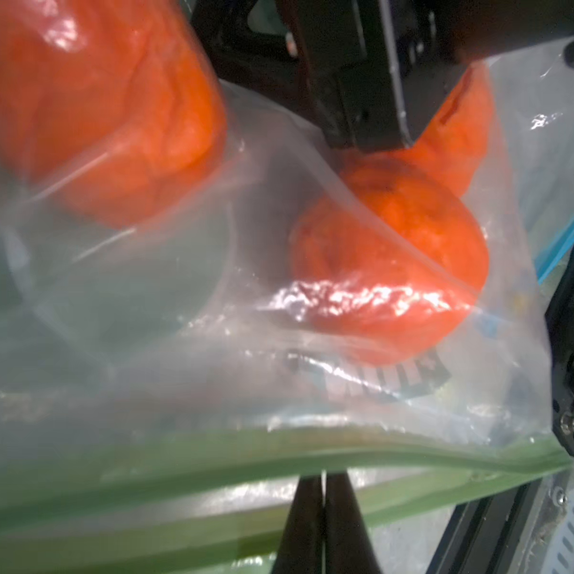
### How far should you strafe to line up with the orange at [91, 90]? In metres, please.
About 0.051m to the left, I think.

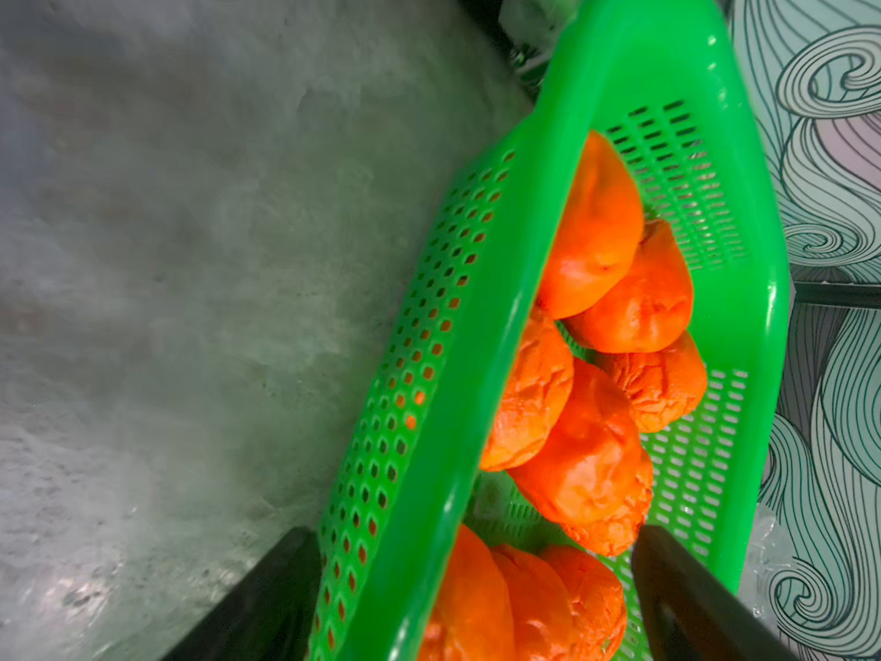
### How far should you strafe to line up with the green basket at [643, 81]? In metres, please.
About 0.063m to the right, I think.

